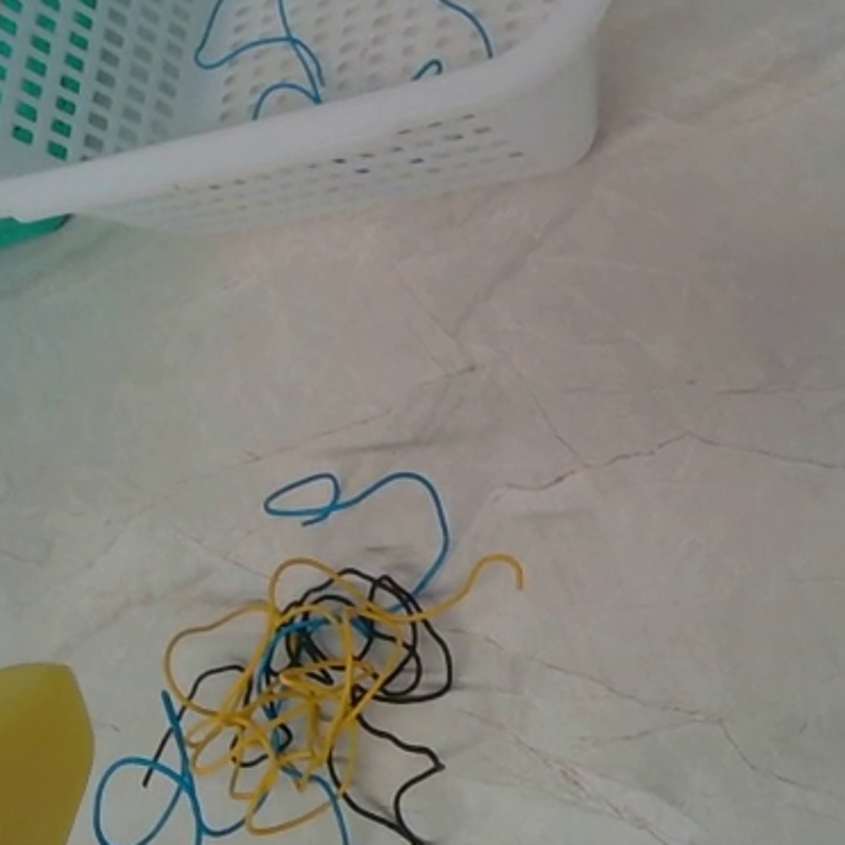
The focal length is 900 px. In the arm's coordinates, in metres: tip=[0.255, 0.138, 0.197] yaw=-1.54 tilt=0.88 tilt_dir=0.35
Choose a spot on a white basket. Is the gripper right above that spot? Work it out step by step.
White basket: at (67, 103)
Going straight down, the gripper lands at: (761, 703)
Error right in the picture ≈ -0.245 m
Error up in the picture ≈ 0.232 m
Picture right, in the arm's axes = (cos(yaw), sin(yaw)) = (cos(-1.54), sin(-1.54)) = (0.031, -1.000)
Picture up, in the arm's axes = (-sin(yaw), cos(yaw)) = (1.000, 0.031)
Move = error right · picture right + error up · picture up = -0.245 · (0.031, -1.000) + 0.232 · (1.000, 0.031) = (0.224, 0.252) m
Goal = tip + move = (0.255, 0.138) + (0.224, 0.252) = (0.479, 0.390) m
Distance to move = √(0.224² + 0.252²) = 0.337 m
Lined up (within 0.02 m)? 0.337 ≥ 0.02, so no
